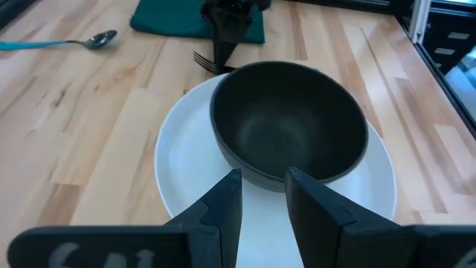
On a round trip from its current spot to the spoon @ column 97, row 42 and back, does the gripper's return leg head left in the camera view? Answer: No.
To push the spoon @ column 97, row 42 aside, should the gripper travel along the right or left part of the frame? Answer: Left.
